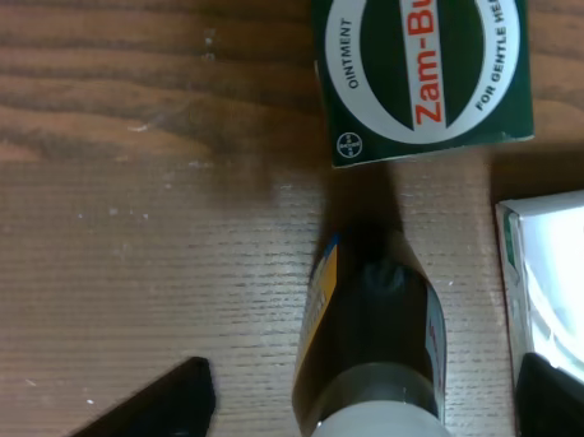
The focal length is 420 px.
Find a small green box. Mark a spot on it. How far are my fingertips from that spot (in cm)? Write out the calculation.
Where the fingertips would meet: pixel (351, 377), depth ≈ 9.5 cm
Small green box: pixel (423, 65), depth ≈ 11.9 cm
Ahead = object depth - fingertip depth = 11.9 - 9.5 = 2.4 cm
Right of the fingertips ≈ 2.1 cm
Down from the fingertips ≈ -8.1 cm
Total distance = √(ahead² + right² + down²) = √(2.4² + 2.1² + (-8.1)²) = 8.7 cm
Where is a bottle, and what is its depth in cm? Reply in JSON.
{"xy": [370, 367], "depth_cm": 8.0}
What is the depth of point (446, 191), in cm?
15.5
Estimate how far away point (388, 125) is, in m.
0.123
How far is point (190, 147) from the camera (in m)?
0.147
